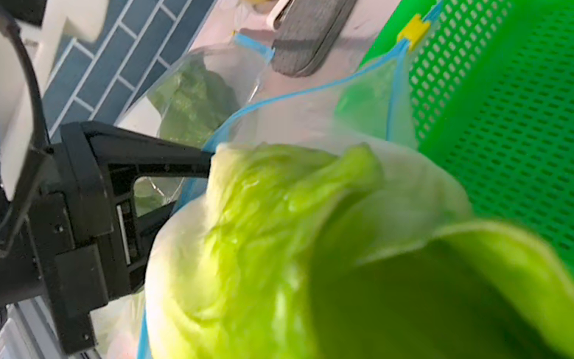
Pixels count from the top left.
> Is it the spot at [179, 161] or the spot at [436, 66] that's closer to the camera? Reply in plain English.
Measured from the camera, the closer of the spot at [179, 161] and the spot at [436, 66] is the spot at [179, 161].
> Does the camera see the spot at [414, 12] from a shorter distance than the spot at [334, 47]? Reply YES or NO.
YES.
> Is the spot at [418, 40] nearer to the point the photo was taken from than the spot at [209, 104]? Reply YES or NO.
YES.
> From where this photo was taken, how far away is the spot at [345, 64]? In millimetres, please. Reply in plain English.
The camera sees the spot at [345, 64] at a depth of 549 millimetres.
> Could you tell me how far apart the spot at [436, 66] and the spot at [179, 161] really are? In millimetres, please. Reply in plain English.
The distance separating the spot at [436, 66] and the spot at [179, 161] is roughly 283 millimetres.
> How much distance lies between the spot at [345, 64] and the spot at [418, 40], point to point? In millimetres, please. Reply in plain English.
The actual distance between the spot at [345, 64] and the spot at [418, 40] is close to 166 millimetres.
